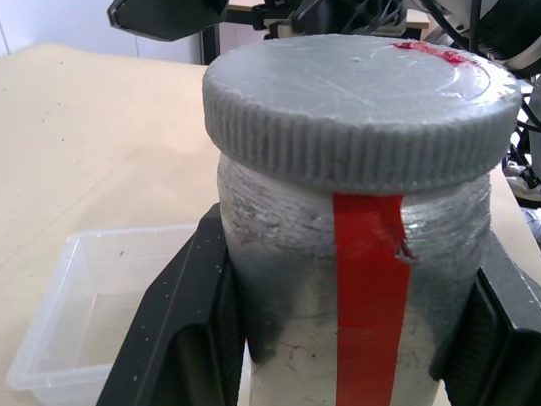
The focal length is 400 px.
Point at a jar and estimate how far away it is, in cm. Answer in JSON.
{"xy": [357, 272], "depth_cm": 5.6}
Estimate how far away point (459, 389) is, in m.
0.069
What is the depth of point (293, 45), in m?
0.075
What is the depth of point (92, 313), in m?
0.261
